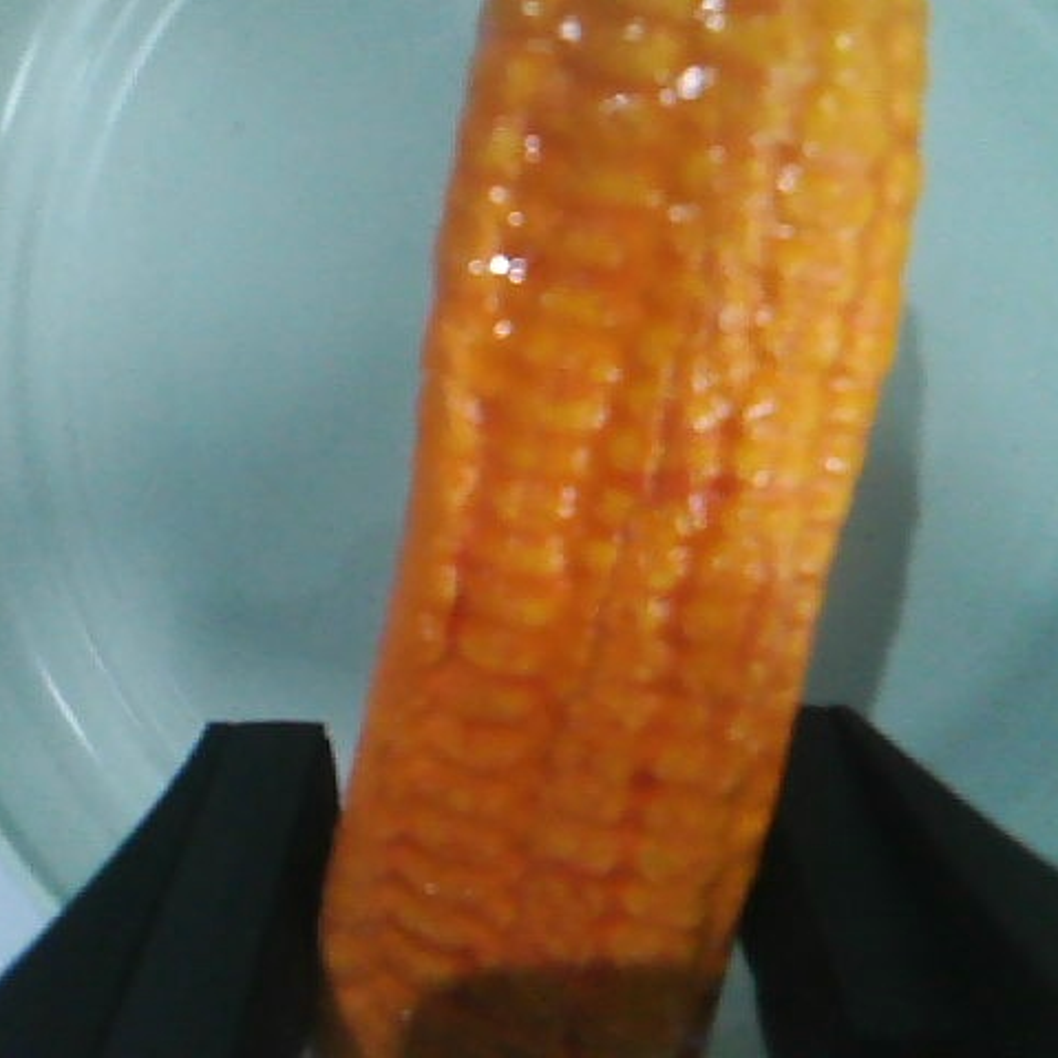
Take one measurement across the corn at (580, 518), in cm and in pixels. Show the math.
True size ≈ 3.4 cm
Edges: (414, 490), (830, 561)
Apparent size = sqrt((830 - 414)^2 + (561 - 490)^2) = 422 px
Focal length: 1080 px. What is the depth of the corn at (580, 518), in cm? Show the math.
Depth = focal length * true size / apparent size = 1080 * 3.4 / 422 = 8.7 cm
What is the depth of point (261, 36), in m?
0.152
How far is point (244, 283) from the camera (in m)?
0.156
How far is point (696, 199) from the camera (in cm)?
8.2
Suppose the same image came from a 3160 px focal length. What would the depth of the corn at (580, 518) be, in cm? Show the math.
Depth = focal length * true size / apparent size = 3160 * 3.4 / 422 = 25.5 cm
